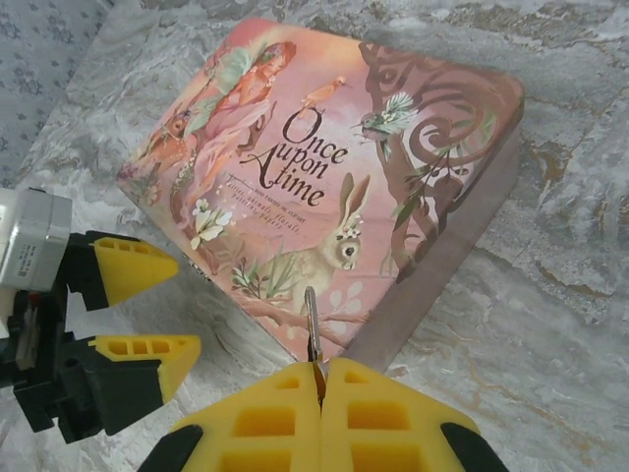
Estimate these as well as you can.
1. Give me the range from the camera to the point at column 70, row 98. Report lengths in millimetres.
Approximately 619mm
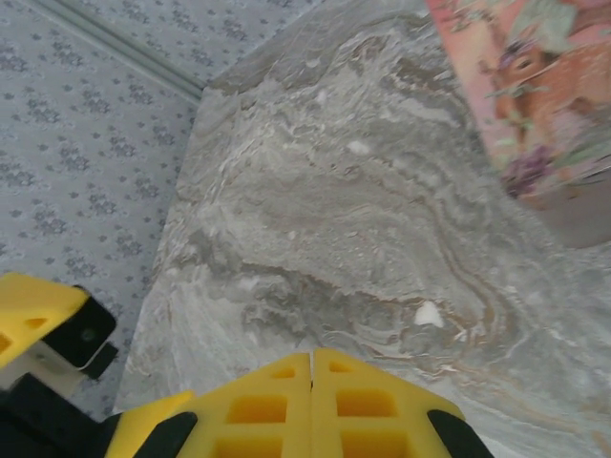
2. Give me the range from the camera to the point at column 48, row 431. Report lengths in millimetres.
Approximately 186mm
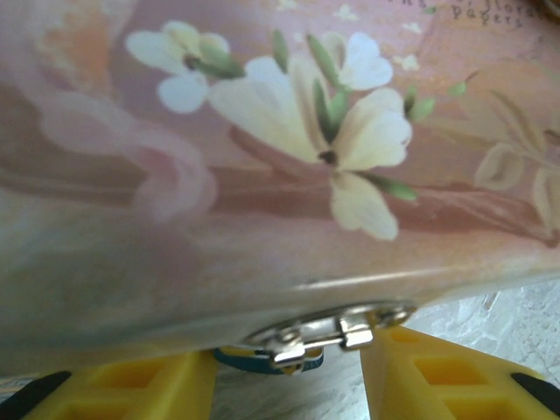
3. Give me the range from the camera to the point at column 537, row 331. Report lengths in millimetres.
Approximately 151mm
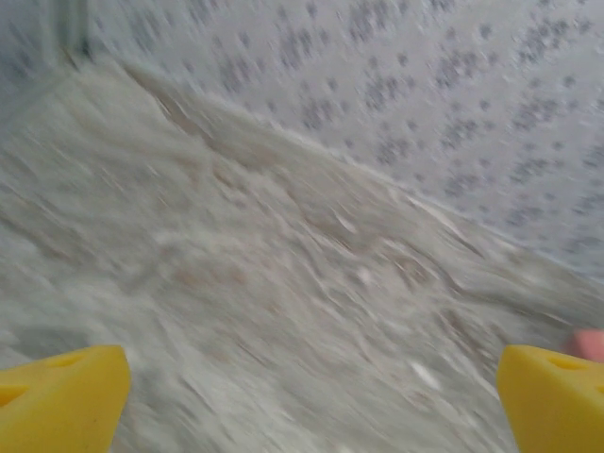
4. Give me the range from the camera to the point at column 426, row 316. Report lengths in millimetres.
Approximately 399mm
